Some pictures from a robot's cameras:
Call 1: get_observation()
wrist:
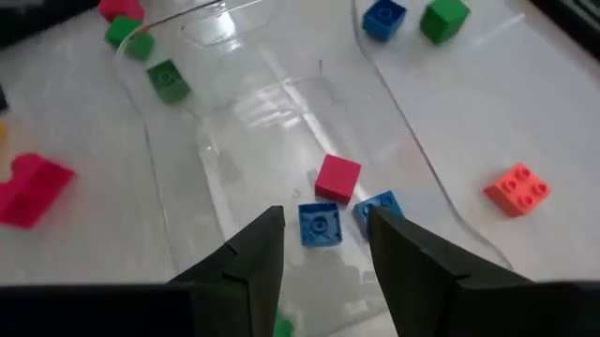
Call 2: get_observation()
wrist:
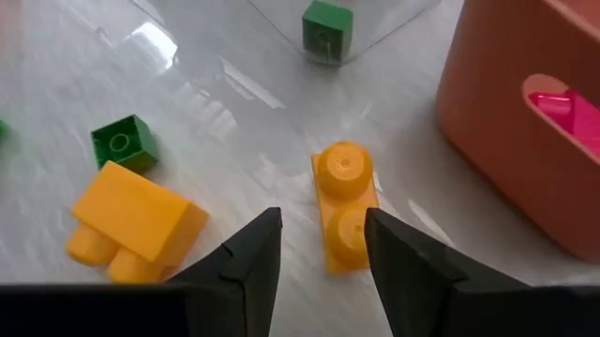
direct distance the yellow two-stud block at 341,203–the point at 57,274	0.19 meters
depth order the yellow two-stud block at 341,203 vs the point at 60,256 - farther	The point at 60,256
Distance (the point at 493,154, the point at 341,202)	0.10 meters
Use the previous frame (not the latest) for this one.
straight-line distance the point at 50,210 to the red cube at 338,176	0.27 meters
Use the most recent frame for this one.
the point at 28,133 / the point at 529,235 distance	0.36 meters
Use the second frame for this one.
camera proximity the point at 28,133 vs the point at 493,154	The point at 493,154
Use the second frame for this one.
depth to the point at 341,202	0.15 meters
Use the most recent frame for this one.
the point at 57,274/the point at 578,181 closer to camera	The point at 578,181
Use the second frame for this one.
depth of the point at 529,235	0.18 meters
